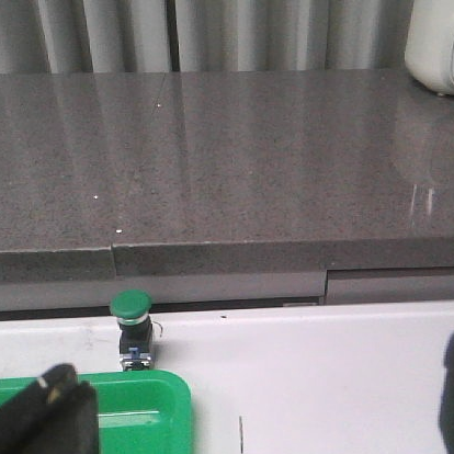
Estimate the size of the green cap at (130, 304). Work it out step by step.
True span ~ 3.9 cm
Edges: (110, 304), (150, 304)
Apparent span = 150 - 110 = 40 px
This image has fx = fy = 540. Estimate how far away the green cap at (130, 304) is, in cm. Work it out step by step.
Depth = focal length * true span / apparent span = 540 * 3.9 / 40 = 52.6 cm
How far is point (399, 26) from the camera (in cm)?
108.8
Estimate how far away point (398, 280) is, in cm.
61.4
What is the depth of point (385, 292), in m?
0.624
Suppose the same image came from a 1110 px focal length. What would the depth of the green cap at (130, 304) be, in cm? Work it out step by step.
Depth = focal length * true span / apparent span = 1110 * 3.9 / 40 = 108.2 cm
